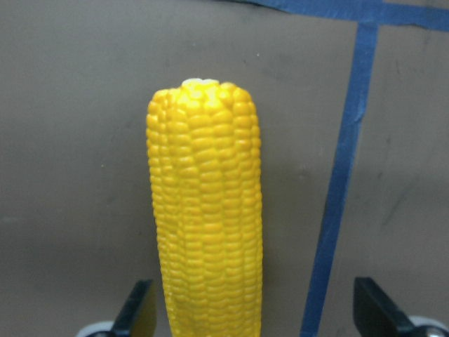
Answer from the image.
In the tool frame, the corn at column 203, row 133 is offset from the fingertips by 0.02 m to the left, 0.08 m up and 0.03 m back.
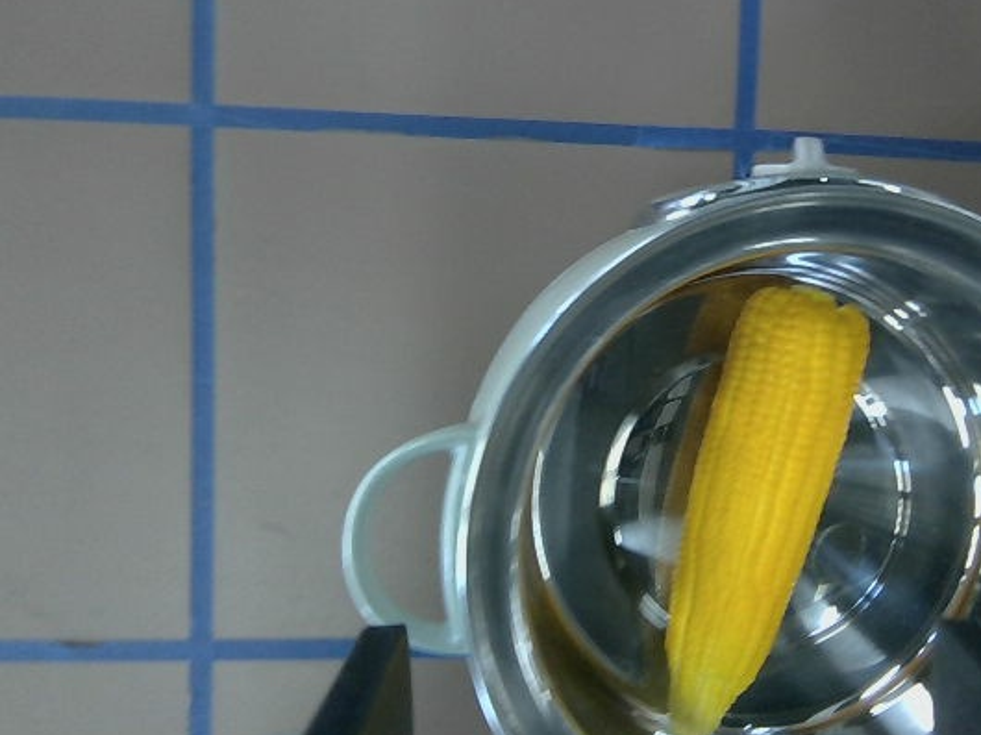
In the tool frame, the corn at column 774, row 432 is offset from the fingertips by 0.05 m to the right, 0.01 m up and 0.15 m forward.
